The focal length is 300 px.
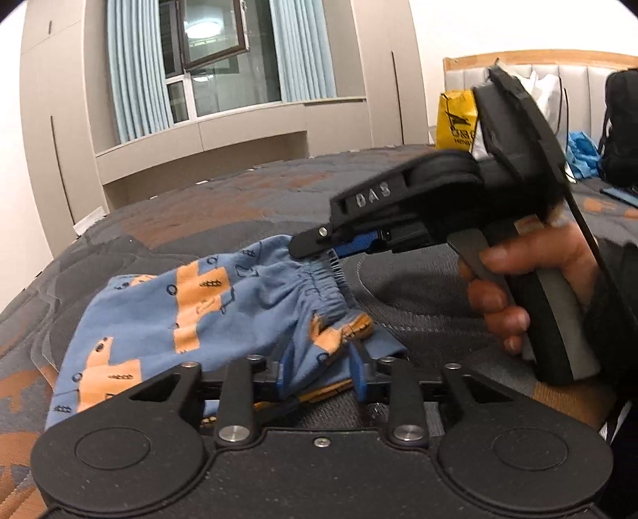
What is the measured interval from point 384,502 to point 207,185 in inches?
45.99

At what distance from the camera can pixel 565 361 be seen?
12.1 cm

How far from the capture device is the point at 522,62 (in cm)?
91.1

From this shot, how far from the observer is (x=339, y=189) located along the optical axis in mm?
638

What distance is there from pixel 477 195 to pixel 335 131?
1.870 m

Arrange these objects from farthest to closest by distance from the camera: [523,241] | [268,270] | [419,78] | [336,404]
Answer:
[419,78], [268,270], [336,404], [523,241]

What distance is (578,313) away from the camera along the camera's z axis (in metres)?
0.119

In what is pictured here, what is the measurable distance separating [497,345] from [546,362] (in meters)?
0.039

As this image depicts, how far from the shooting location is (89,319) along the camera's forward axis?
162 mm

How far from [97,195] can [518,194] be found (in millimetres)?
1936

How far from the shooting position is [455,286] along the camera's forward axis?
0.237 metres

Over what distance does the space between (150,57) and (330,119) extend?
1.419 meters

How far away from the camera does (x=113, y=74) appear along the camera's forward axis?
1.340 metres

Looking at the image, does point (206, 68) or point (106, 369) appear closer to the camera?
point (106, 369)

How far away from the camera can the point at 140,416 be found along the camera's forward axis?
2.38 inches

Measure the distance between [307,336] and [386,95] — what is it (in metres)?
2.128

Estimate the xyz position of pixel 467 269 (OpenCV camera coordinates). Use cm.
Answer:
(9.0, -0.4, 17.3)

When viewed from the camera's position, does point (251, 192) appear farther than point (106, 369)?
Yes

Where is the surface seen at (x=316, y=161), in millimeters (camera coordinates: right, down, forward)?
(-32, -466, 1161)

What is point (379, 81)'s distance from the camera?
1.722 m

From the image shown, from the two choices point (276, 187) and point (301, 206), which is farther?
point (276, 187)

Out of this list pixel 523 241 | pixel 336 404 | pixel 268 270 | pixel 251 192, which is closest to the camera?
pixel 523 241

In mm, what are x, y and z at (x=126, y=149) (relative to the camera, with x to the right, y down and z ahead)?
(-1131, -724, 1326)
